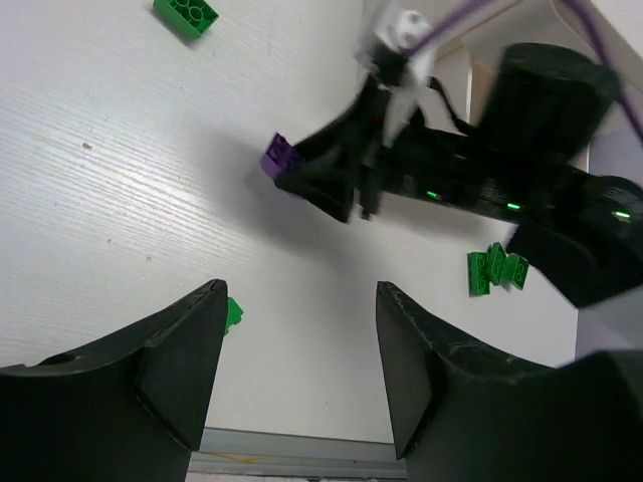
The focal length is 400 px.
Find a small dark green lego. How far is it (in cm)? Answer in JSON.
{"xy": [476, 260], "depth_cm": 57.1}
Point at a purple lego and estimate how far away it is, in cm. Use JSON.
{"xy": [279, 156], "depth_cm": 35.9}
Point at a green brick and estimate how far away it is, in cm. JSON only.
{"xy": [496, 253], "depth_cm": 59.0}
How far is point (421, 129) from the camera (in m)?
0.291
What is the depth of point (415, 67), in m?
0.229
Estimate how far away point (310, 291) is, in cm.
43.1
